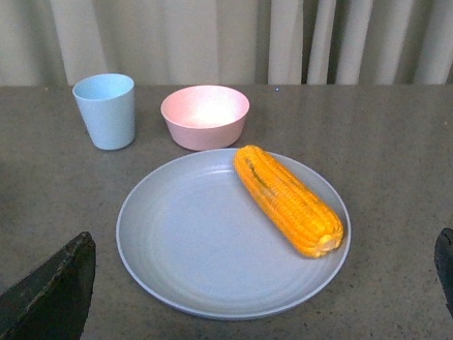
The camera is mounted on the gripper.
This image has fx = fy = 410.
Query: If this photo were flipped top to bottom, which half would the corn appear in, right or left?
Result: right
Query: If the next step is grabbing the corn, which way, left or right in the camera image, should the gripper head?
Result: right
